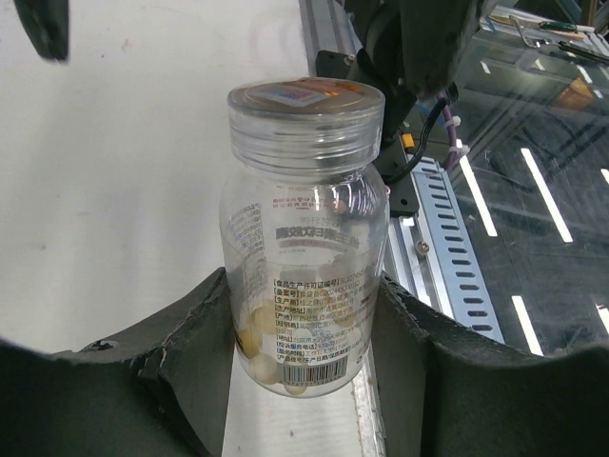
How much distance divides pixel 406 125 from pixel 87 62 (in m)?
0.288

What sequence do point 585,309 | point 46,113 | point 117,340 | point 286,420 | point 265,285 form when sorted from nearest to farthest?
point 117,340, point 265,285, point 286,420, point 46,113, point 585,309

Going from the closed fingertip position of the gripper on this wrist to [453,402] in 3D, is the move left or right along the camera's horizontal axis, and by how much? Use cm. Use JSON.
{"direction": "right", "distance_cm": 2.4}

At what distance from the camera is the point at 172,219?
25.0cm

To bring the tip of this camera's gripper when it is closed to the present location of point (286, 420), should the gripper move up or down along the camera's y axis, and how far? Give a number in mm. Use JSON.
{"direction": "down", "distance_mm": 87}

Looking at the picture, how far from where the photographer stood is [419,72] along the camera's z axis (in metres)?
0.106

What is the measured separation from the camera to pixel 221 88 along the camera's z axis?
0.327 metres

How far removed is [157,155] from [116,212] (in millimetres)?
55

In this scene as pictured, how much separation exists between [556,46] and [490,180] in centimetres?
37.8

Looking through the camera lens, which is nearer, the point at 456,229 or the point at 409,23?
the point at 409,23

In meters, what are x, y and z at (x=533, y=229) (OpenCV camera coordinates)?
(0.215, -0.002, 0.348)

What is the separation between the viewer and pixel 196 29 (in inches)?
14.15

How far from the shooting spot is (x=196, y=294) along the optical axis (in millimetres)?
112

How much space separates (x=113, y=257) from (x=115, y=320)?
0.040 metres

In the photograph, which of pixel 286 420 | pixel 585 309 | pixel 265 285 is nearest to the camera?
pixel 265 285

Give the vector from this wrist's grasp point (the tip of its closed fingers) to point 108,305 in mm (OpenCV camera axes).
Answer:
(-113, 24, 63)

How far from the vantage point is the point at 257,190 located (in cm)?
9.1

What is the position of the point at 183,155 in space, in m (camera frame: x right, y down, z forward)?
(-0.091, -0.057, 0.279)

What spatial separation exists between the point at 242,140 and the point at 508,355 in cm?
7.0

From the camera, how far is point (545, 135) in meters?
0.437

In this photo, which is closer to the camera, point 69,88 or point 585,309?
point 69,88

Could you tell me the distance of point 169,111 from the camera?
0.974 feet

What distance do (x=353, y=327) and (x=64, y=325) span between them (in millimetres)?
171

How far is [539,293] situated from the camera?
30.9 cm

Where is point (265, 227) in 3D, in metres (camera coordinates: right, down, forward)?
(-0.010, -0.001, 0.093)

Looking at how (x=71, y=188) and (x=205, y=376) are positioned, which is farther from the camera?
(x=71, y=188)

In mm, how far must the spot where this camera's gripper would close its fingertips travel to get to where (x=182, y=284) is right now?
112
